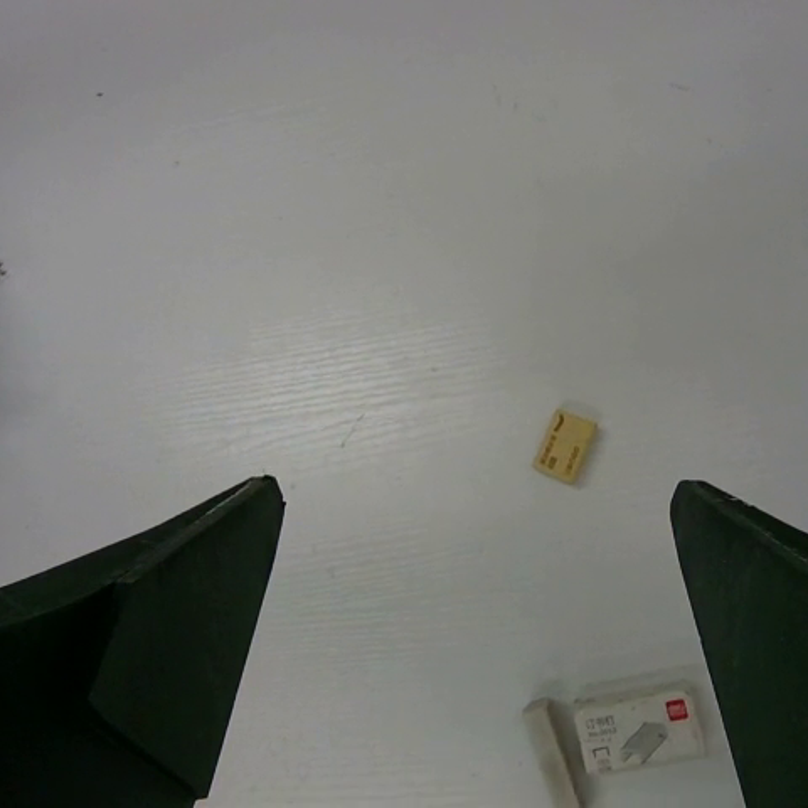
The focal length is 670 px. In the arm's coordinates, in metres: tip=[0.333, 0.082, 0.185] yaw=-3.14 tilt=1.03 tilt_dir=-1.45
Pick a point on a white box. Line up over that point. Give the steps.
White box: pixel (637, 728)
Spot straight below the gripper: (551, 502)
Error right in the picture: about 0.038 m
Error up in the picture: about -0.101 m
Picture right, in the arm's axes = (cos(yaw), sin(yaw)) = (cos(-3.14), sin(-3.14)) = (-1.000, -0.002)
Picture up, in the arm's axes = (-sin(yaw), cos(yaw)) = (0.002, -1.000)
Move = error right * picture right + error up * picture up = 0.038 * (-1.000, -0.002) + (-0.101) * (0.002, -1.000) = (-0.038, 0.101) m
Goal = tip + move = (0.333, 0.082) + (-0.038, 0.101) = (0.295, 0.183) m
Distance to move = sqrt((-0.038)^2 + 0.101^2) = 0.108 m
Lined up before the move (within 0.02 m)? 0.108 >= 0.02, so no
